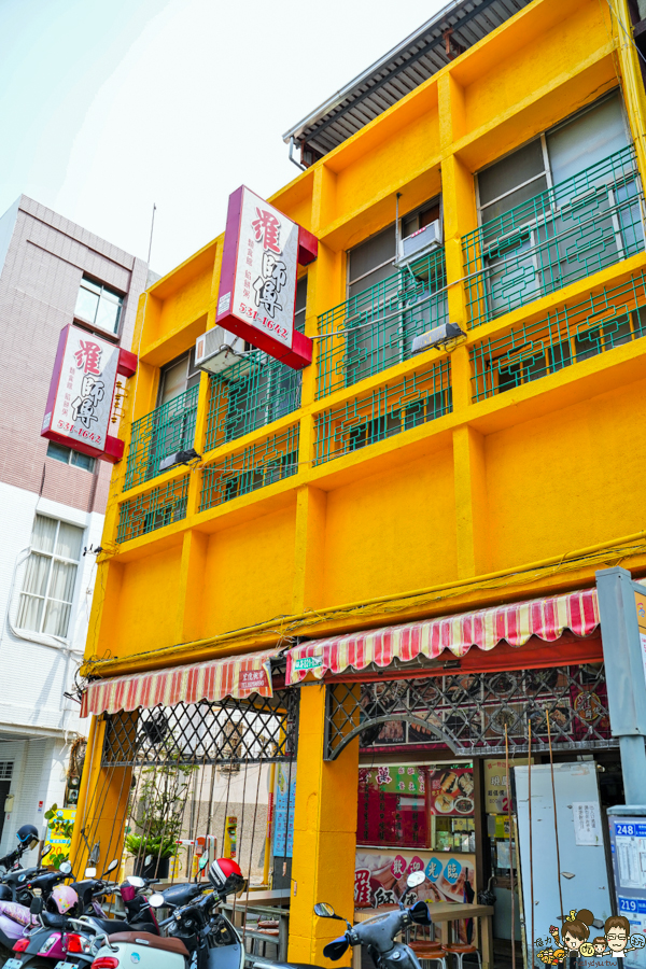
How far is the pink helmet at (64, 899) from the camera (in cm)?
694.9
